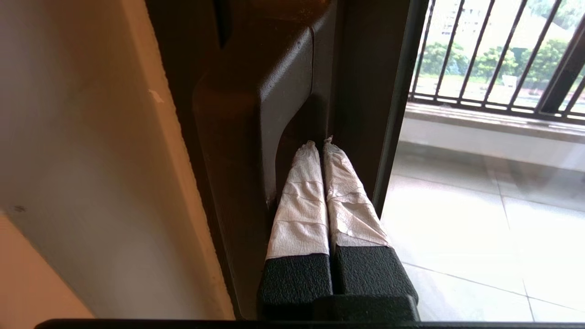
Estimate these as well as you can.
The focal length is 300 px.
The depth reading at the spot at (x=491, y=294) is 1.19 m.
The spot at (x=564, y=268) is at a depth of 1.26 m.
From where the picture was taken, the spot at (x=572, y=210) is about 1.48 m away.
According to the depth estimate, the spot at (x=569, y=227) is 1.41 m from the camera.
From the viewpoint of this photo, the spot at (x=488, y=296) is 1.19 m away.
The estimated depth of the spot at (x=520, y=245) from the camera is 1.36 m.
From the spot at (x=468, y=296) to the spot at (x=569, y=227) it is 0.70 m.
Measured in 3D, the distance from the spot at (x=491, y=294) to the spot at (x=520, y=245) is 0.33 m.
